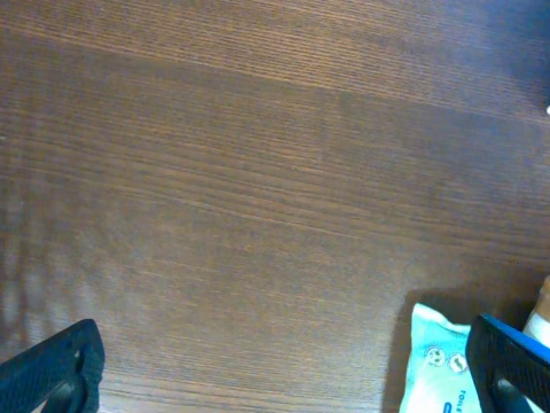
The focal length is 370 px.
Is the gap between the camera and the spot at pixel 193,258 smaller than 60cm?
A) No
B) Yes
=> B
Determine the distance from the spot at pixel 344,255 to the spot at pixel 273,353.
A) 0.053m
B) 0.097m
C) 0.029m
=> B
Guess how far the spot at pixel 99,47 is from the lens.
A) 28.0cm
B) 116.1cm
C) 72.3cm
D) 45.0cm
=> A
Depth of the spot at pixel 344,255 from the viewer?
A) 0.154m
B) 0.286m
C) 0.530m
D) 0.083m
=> B
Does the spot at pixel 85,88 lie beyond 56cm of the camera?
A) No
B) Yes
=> A
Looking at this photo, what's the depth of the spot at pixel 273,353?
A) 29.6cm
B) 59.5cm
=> A
